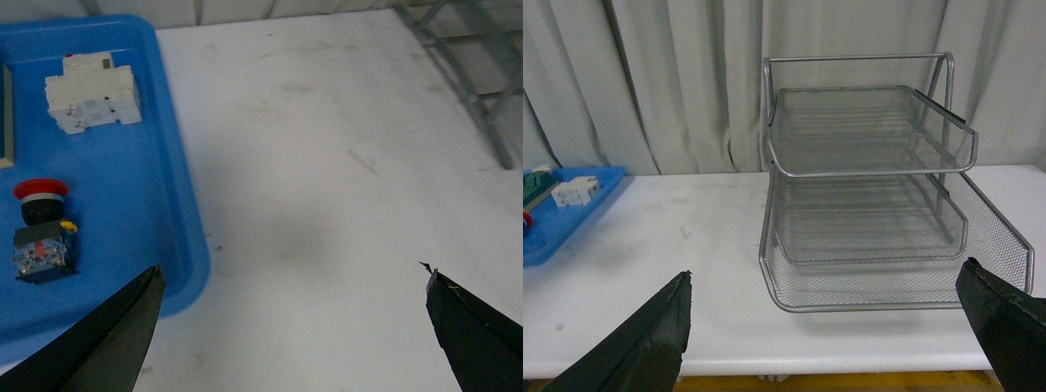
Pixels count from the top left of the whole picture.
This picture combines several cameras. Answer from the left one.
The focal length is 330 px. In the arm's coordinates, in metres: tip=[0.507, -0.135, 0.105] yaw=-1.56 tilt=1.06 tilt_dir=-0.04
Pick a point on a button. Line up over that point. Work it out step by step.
Button: pixel (42, 224)
Going straight down, the gripper lands at: (247, 344)
Error right in the image ≈ -0.160 m
Error up in the image ≈ 0.073 m
Image right, in the arm's axes = (cos(yaw), sin(yaw)) = (cos(-1.56), sin(-1.56)) = (0.011, -1.000)
Image up, in the arm's axes = (-sin(yaw), cos(yaw)) = (1.000, 0.011)
Move = error right × image right + error up × image up = -0.160 × (0.011, -1.000) + 0.073 × (1.000, 0.011) = (0.071, 0.161) m
Goal = tip + move = (0.507, -0.135) + (0.071, 0.161) = (0.578, 0.026) m
Distance to move = √(0.071² + 0.161²) = 0.176 m
Lined up to begin with (within 0.02 m)? 0.176 ≥ 0.02, so no
